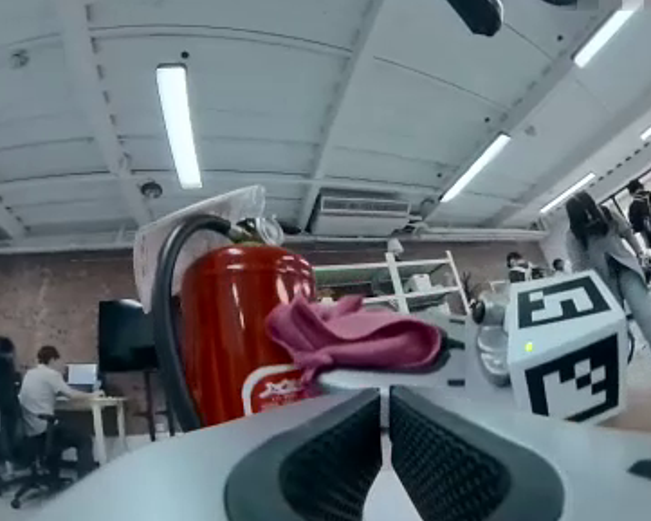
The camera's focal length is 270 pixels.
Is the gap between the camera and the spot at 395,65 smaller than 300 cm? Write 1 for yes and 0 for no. 1
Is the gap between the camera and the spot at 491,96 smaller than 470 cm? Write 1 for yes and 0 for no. 1
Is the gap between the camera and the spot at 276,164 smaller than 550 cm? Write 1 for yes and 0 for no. 1
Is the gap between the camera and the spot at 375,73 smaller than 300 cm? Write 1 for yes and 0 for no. 1
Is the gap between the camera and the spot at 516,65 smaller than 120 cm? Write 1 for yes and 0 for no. 0
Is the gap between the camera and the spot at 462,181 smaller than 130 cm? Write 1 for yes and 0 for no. 0
